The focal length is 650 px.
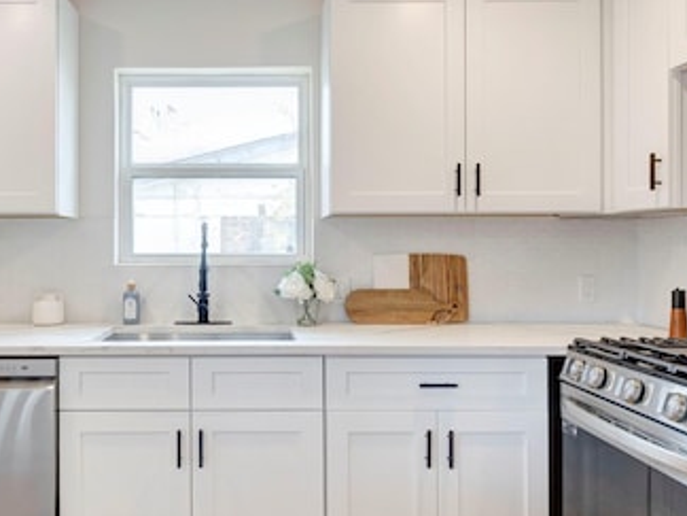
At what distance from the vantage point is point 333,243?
3005 mm

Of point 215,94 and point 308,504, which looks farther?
point 215,94

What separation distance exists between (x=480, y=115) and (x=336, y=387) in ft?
4.07

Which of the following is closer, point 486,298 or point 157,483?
point 157,483

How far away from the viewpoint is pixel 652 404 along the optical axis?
5.99ft

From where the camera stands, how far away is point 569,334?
2.77 metres

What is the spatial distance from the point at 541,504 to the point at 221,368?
47.9 inches

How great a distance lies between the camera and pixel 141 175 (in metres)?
2.96

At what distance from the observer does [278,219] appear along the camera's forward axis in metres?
3.07

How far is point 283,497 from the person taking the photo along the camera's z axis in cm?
231

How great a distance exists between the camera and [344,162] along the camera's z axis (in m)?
2.66

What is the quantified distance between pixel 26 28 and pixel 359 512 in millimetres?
2243

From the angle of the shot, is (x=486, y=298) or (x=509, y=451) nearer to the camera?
(x=509, y=451)

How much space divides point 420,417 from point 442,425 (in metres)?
0.08

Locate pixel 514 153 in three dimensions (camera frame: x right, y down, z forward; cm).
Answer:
(66, -42, 277)

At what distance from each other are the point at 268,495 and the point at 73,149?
1656 mm

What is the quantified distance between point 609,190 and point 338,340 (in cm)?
126

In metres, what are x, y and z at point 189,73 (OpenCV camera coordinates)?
(-0.72, -0.86, 2.95)

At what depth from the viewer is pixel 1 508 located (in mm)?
2103

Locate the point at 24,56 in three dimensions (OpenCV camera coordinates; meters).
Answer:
(-1.28, -0.81, 2.45)

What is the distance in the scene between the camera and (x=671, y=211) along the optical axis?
2.69m
